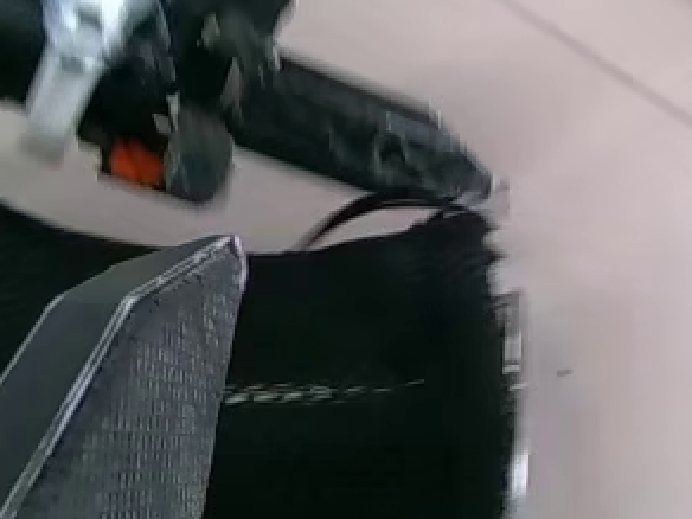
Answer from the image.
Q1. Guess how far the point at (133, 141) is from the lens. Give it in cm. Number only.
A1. 22.9

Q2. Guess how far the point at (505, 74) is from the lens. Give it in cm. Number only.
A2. 33.5

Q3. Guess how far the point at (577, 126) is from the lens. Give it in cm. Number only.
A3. 31.8

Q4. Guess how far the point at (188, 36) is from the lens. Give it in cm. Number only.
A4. 22.4

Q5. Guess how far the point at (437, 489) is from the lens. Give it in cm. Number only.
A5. 20.6

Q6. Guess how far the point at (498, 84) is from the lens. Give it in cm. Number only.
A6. 33.2

